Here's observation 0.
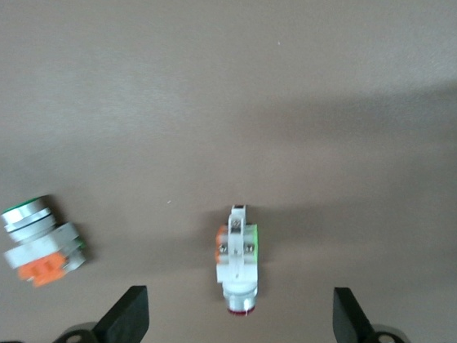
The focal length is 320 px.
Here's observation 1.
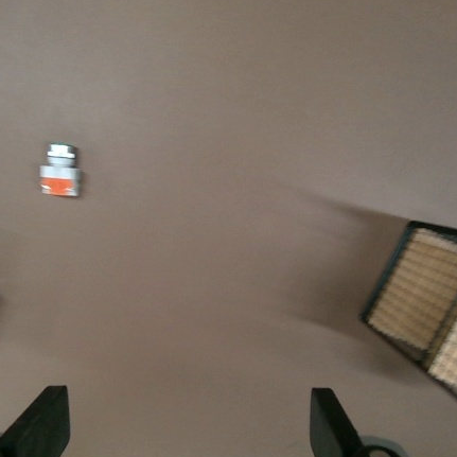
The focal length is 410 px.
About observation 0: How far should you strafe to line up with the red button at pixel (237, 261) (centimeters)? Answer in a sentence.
With respect to the gripper tips, the lateral displacement of the red button at pixel (237, 261) is 0.6 cm to the left.
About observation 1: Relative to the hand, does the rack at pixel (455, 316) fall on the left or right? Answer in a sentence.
To center on the rack at pixel (455, 316), the arm must translate right.
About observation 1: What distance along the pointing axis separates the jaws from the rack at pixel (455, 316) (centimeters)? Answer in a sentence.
The forward distance from the fingertips along the gripper's axis to the rack at pixel (455, 316) is 26.3 cm.
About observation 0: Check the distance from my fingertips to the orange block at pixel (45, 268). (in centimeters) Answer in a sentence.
The separation between the fingertips and the orange block at pixel (45, 268) measures 16.7 cm.
